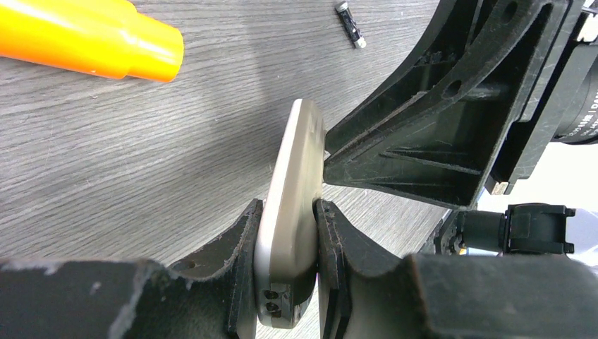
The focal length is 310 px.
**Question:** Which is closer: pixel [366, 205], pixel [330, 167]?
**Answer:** Pixel [330, 167]

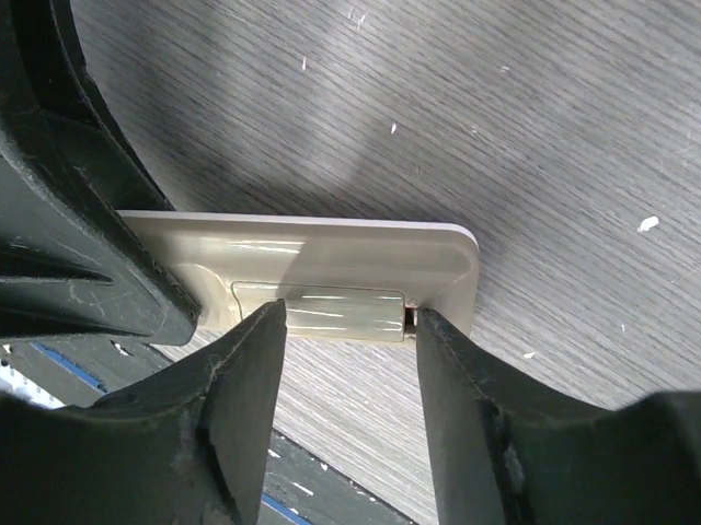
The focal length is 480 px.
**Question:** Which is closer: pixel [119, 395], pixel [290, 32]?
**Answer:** Pixel [119, 395]

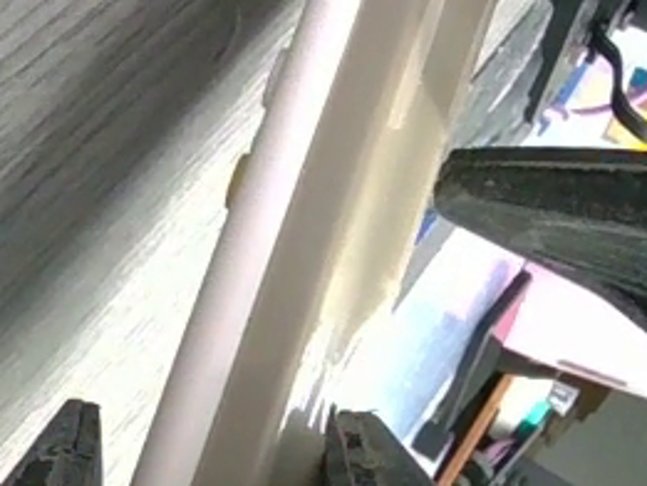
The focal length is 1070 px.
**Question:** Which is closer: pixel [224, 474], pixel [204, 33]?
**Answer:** Pixel [224, 474]

